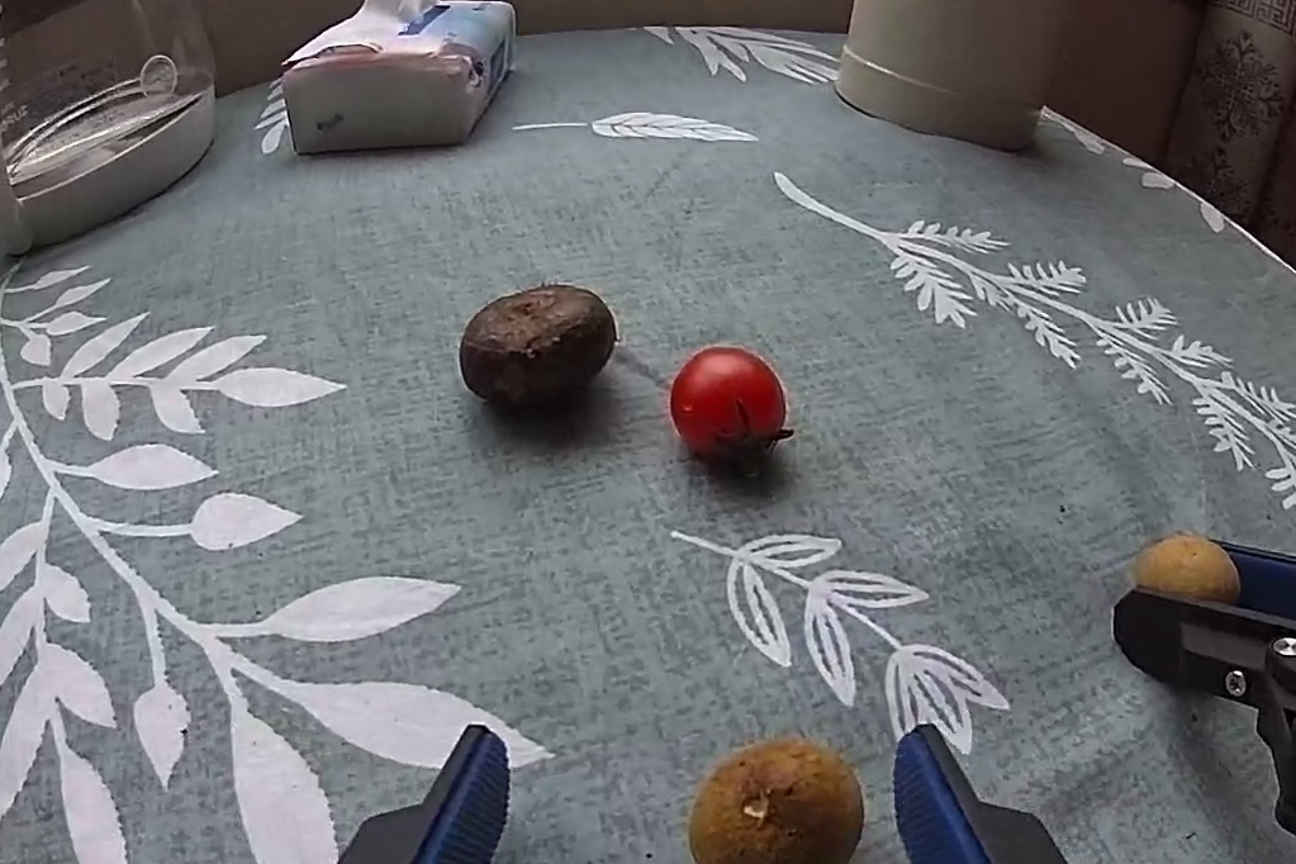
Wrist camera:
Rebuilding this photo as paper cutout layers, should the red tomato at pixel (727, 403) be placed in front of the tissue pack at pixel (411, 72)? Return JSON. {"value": "yes"}
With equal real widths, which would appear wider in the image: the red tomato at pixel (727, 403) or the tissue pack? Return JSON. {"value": "the red tomato"}
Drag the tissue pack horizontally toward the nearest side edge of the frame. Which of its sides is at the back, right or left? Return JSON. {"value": "right"}
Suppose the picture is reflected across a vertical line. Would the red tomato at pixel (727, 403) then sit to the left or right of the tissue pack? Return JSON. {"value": "left"}
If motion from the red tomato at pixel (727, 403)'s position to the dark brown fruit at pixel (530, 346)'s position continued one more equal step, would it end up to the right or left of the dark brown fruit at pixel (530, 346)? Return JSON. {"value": "left"}
